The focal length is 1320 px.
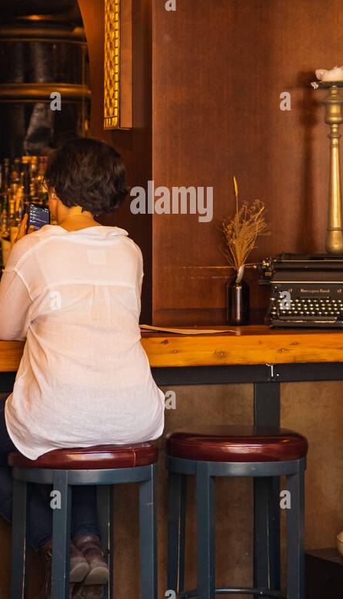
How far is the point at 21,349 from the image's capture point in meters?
3.87

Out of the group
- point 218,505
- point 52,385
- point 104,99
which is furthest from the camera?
point 104,99

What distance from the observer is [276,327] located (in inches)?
176

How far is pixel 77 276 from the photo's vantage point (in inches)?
136

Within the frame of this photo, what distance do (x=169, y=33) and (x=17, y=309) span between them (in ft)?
5.51

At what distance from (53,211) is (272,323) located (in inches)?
42.2

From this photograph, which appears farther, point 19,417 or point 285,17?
point 285,17

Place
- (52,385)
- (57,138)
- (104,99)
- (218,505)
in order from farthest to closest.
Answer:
1. (57,138)
2. (104,99)
3. (218,505)
4. (52,385)

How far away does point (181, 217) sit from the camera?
4862mm

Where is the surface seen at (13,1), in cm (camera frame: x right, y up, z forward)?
(-87, 163, 716)

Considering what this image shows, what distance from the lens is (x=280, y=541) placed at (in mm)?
4248

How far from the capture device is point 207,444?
141 inches

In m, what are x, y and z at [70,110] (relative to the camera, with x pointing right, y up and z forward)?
(-0.56, 1.05, 7.30)

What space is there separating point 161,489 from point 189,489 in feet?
0.31

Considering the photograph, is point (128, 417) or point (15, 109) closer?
point (128, 417)

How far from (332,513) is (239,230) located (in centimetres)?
108

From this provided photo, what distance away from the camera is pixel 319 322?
4.41 meters

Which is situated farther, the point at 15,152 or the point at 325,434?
the point at 15,152

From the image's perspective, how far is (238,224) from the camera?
4.83 metres

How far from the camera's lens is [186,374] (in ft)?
13.8

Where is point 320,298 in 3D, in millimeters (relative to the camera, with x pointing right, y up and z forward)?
(502, 4, 4450)

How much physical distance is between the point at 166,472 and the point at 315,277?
32.8 inches

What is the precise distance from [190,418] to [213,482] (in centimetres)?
30
